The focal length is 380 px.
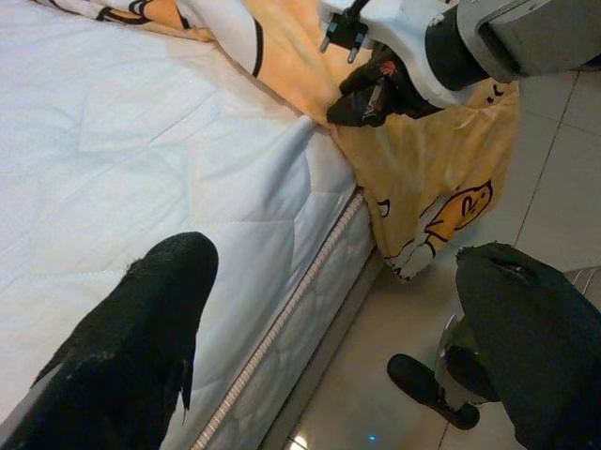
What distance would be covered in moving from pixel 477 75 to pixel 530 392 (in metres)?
0.21

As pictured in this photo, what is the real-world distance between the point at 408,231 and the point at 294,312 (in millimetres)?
247

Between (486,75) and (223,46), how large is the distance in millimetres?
229

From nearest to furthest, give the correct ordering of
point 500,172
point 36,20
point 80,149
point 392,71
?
point 392,71 < point 80,149 < point 36,20 < point 500,172

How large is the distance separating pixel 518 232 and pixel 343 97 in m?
0.78

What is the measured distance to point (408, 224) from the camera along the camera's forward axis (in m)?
0.52

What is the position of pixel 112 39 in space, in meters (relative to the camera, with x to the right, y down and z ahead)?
(-0.189, -0.186, 0.376)

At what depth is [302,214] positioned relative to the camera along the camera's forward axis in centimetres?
32.7

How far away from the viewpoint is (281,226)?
0.31 m

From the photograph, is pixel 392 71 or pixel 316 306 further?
pixel 316 306

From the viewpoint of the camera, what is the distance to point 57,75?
0.35m

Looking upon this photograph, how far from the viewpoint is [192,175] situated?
298 mm

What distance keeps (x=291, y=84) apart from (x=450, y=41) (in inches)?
5.57

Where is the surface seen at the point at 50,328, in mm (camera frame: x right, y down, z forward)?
(-163, 66, 245)

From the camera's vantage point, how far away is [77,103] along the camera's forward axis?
1.104 ft

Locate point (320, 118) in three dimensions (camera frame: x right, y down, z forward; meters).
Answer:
(0.016, -0.094, 0.333)

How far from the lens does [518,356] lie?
0.249 ft

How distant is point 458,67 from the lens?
0.23 metres

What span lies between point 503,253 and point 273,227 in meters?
0.23

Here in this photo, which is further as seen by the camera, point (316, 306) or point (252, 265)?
point (316, 306)

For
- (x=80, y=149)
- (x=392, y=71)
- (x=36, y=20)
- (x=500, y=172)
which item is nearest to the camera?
(x=392, y=71)

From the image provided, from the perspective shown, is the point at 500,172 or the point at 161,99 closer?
the point at 161,99

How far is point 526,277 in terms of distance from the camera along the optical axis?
3.03 inches
